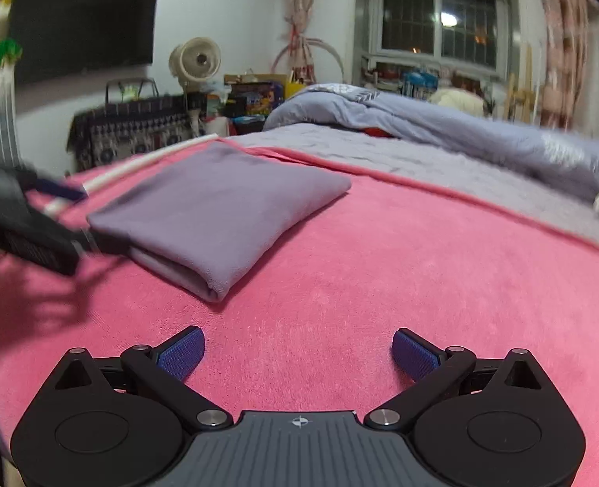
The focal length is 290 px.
Question: Is the surface at [272, 373] or is the surface at [275, 233] the farther one from the camera?
A) the surface at [272, 373]
B) the surface at [275, 233]
Answer: B

Question: Does the camera see the surface at [295, 391] from a shorter distance than the surface at [526, 164]?
A) Yes
B) No
Answer: A

Question: Guess how far the surface at [140, 190] is from the lens.
A) 90.5 centimetres
B) 26.8 centimetres
C) 49.2 centimetres
Answer: B

